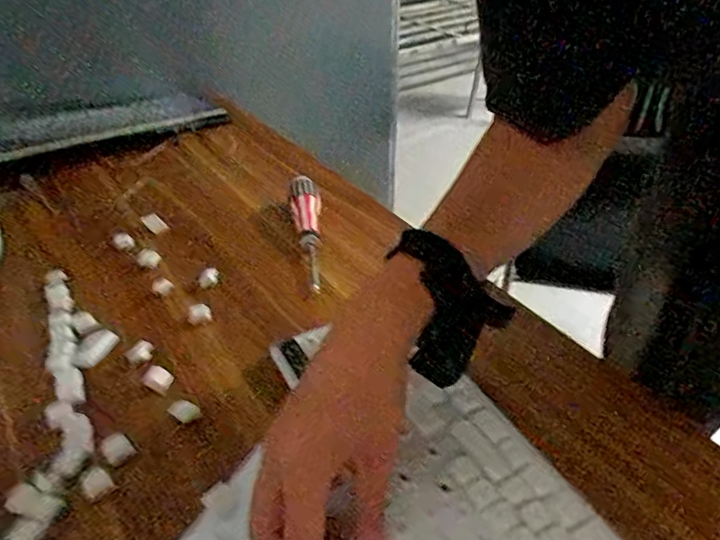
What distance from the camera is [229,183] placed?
0.85 m

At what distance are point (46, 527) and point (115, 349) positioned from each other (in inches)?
6.26

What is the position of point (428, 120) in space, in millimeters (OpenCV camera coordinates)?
(355, -776, 2817)

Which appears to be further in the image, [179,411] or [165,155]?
[165,155]

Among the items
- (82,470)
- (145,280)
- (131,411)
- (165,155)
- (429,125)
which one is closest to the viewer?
(82,470)

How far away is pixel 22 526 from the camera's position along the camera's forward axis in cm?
35.0

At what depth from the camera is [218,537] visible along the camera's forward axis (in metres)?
0.34

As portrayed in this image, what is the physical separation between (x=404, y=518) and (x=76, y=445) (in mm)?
242

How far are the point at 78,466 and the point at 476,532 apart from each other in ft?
0.91

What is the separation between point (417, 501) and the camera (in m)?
0.34

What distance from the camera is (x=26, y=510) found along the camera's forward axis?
358 millimetres

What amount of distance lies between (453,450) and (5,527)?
0.30 meters

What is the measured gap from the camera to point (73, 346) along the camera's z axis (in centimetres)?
48.0

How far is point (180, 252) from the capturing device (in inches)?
23.95

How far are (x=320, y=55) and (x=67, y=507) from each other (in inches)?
22.96

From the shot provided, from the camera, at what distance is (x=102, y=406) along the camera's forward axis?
0.42 metres

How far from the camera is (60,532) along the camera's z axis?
0.35 metres

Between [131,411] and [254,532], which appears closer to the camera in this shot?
[254,532]

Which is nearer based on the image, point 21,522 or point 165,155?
point 21,522

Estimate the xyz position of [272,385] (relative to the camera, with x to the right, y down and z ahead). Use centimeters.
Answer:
(-6.8, 9.1, 42.6)

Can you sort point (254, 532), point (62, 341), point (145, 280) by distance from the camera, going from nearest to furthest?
point (254, 532)
point (62, 341)
point (145, 280)

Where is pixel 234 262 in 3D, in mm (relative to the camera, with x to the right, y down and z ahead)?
(-160, -10, 695)

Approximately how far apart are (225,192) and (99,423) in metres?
0.50
